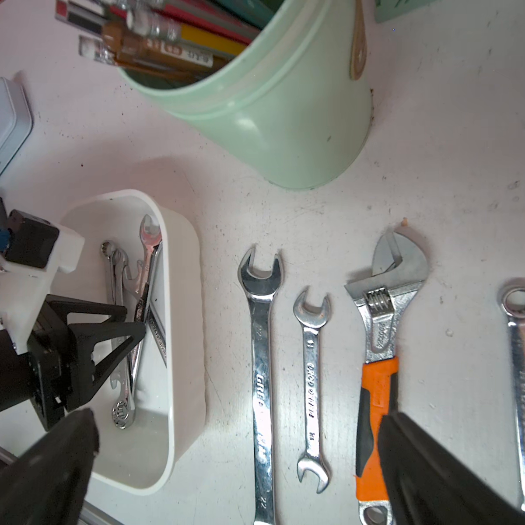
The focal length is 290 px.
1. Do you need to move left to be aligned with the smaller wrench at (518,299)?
no
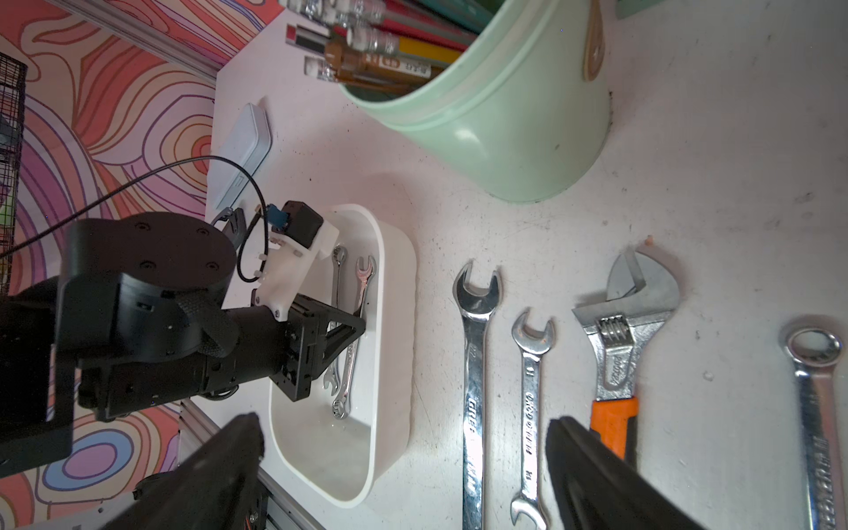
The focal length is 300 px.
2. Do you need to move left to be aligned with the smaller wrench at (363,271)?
yes
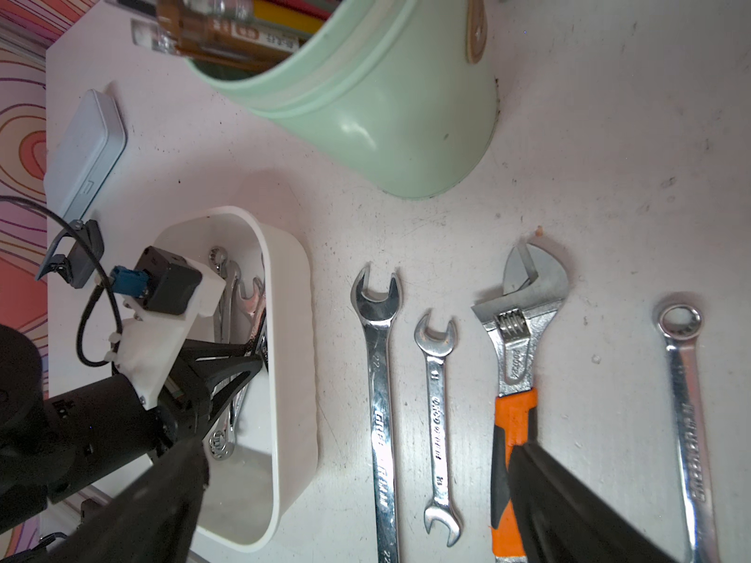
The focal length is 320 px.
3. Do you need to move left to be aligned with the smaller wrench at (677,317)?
no
